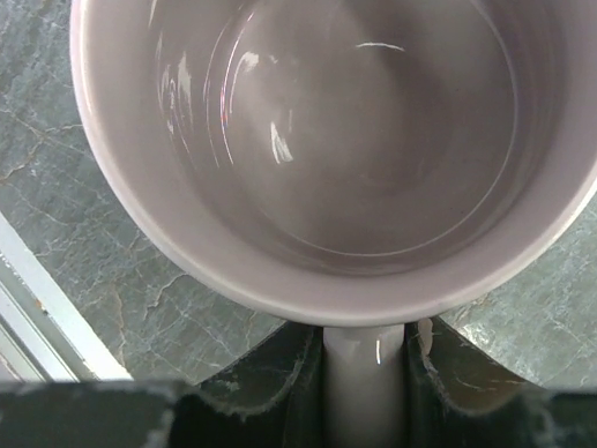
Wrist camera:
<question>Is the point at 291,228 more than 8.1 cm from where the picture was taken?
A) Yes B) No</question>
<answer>A)</answer>
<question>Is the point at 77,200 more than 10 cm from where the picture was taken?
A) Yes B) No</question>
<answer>A)</answer>
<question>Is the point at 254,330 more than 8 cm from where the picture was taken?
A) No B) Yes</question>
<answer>B)</answer>
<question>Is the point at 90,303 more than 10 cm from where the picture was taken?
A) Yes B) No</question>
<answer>A)</answer>
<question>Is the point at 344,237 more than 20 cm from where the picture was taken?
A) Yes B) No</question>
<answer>B)</answer>
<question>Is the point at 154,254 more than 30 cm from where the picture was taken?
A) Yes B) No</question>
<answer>B)</answer>
